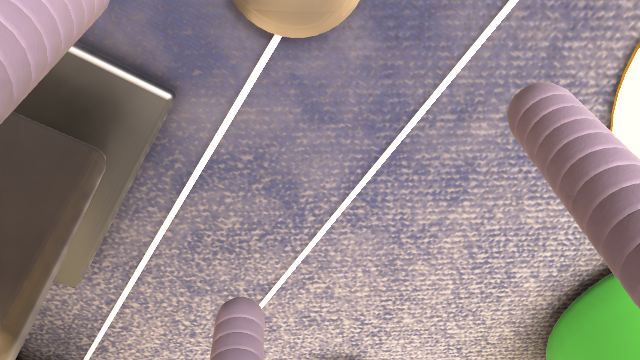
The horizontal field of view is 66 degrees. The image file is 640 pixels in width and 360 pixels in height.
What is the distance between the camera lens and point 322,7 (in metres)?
0.31

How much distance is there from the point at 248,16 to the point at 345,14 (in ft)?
0.20

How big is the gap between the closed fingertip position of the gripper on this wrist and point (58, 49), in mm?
71

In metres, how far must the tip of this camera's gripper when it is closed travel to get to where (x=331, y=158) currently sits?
0.25

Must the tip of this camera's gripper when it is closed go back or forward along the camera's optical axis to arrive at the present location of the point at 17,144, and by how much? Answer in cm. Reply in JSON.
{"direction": "forward", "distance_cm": 11.4}

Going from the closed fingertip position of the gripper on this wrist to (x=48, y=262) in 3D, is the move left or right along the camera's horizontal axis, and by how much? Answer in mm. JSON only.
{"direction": "left", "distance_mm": 112}

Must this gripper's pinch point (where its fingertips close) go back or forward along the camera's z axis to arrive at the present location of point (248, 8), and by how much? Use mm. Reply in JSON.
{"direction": "forward", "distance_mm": 168}

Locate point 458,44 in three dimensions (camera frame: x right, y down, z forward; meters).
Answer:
(0.096, -0.094, 0.343)

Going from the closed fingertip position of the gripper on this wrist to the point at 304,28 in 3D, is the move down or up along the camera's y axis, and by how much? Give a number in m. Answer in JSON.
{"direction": "up", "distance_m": 0.089}

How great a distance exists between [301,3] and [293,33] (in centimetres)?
2.0

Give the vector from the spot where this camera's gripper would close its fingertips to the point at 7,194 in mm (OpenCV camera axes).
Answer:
(-137, 15, 89)

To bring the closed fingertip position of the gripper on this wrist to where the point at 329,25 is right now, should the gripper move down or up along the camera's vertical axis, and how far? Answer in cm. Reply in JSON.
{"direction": "up", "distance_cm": 9.0}

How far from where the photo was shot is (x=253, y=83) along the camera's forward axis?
0.35m

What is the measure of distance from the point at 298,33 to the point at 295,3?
1.9cm

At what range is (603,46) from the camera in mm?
350

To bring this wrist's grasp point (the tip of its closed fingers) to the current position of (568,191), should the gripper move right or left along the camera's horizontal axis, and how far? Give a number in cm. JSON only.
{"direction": "right", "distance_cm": 5.9}

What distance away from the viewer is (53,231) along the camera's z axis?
0.23 metres

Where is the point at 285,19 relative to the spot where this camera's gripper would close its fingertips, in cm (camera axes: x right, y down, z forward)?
(-1.4, -9.3, 17.2)

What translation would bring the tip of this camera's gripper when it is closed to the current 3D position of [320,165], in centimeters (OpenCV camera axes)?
(0.8, -0.3, 25.5)

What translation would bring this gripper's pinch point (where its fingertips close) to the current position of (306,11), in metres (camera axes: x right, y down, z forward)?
(-0.001, -0.097, 0.169)
